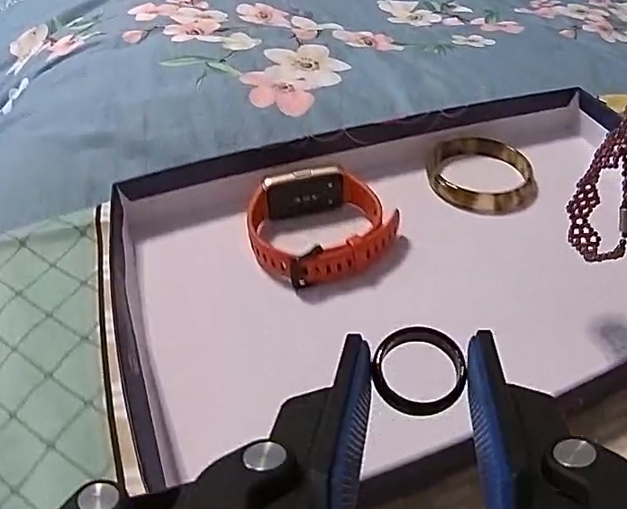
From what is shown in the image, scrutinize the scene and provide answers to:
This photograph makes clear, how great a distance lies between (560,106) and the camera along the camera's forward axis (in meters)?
0.334

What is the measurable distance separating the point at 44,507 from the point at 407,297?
18.2 cm

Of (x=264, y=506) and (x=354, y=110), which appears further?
(x=354, y=110)

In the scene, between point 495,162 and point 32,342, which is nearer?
point 32,342

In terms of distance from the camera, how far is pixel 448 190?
0.956ft

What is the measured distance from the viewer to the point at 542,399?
3.67 inches

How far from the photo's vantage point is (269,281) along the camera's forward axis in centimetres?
26.1

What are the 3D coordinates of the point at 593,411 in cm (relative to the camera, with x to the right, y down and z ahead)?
(10.8, 6.5, 19.5)

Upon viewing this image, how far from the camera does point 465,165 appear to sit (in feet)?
1.048

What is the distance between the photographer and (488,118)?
32.4 cm

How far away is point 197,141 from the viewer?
478mm

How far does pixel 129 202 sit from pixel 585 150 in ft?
0.923

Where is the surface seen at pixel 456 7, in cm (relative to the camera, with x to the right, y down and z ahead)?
(22.5, -40.6, 82.5)

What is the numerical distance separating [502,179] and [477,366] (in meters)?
0.221

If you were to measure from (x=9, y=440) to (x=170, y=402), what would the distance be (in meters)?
0.077

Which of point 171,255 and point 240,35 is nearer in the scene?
point 171,255

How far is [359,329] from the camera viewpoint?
0.237 meters

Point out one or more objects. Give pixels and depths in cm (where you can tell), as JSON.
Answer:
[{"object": "tortoiseshell bangle", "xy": [483, 174]}, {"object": "white-lined tray", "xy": [195, 314], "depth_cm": 24.9}, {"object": "black ring", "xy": [420, 372]}, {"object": "purple beaded bracelet", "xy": [604, 206]}, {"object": "orange watch", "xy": [321, 224], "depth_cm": 28.7}]
